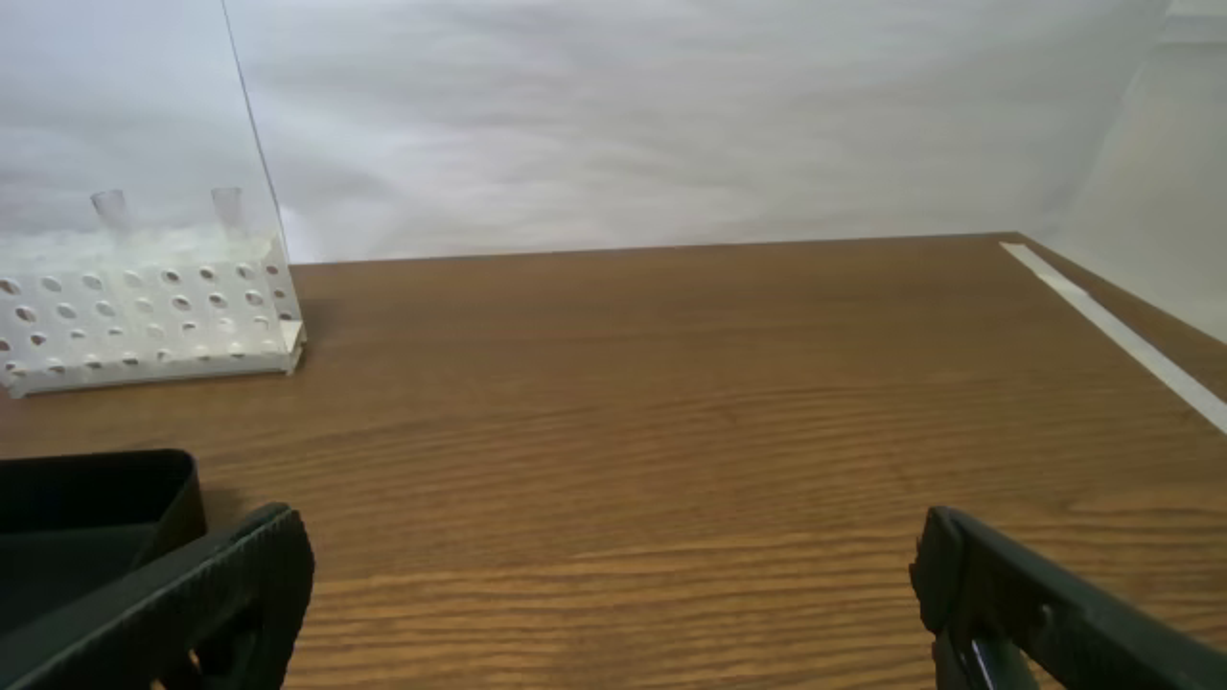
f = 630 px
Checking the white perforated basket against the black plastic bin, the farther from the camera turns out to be the white perforated basket.
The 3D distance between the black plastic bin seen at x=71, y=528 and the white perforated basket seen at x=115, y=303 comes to 15 centimetres.
